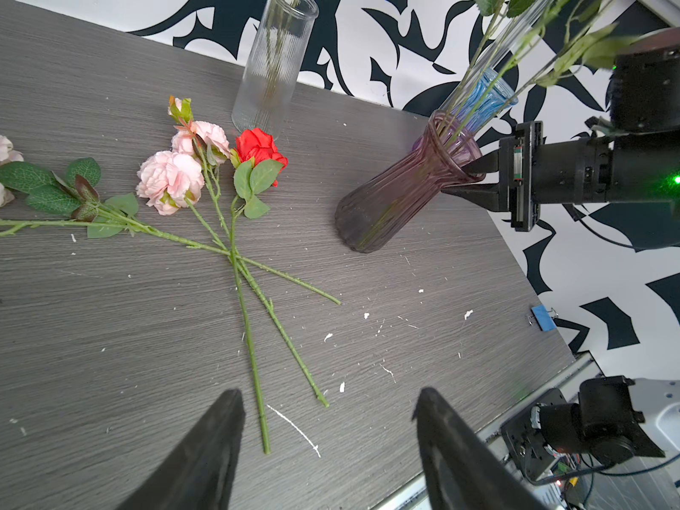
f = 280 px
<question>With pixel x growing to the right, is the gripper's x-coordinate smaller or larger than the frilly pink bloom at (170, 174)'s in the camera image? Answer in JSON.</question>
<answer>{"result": "larger"}</answer>
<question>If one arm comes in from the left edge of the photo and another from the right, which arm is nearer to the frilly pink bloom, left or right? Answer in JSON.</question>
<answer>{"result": "left"}</answer>
